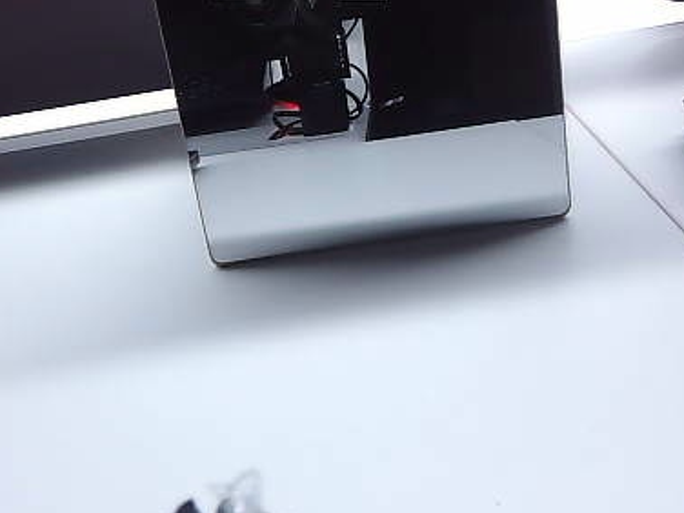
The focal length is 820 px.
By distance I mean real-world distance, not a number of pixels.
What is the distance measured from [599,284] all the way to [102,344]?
0.24 meters

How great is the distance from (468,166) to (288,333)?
0.430 ft

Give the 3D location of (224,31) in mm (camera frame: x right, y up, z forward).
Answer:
(-58, 111, 397)

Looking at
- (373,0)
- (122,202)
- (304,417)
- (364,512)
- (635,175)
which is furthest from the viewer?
(122,202)

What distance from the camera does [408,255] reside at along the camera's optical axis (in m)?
0.44

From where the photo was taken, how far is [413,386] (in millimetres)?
356

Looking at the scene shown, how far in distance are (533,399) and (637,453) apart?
0.04 m

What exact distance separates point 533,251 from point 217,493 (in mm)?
204

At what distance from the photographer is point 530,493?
0.30 meters

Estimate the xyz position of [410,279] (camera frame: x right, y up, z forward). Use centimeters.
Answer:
(3.4, -1.1, 42.4)

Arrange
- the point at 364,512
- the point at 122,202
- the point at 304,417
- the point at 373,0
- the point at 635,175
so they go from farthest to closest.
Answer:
the point at 122,202
the point at 635,175
the point at 373,0
the point at 304,417
the point at 364,512

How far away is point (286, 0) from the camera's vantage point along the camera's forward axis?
39.2 centimetres

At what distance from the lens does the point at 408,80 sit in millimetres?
414

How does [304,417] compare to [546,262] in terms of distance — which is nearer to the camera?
[304,417]

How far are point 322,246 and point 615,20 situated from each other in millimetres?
400

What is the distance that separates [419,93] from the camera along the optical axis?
418 mm

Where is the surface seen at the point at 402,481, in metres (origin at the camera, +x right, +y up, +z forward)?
(0.022, -0.082, 0.314)

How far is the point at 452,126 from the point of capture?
427mm

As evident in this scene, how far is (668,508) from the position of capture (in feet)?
0.95

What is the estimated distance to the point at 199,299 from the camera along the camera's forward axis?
434 mm

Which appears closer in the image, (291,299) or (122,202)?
(291,299)

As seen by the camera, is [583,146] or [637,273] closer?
[637,273]

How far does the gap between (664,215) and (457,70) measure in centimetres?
13.3
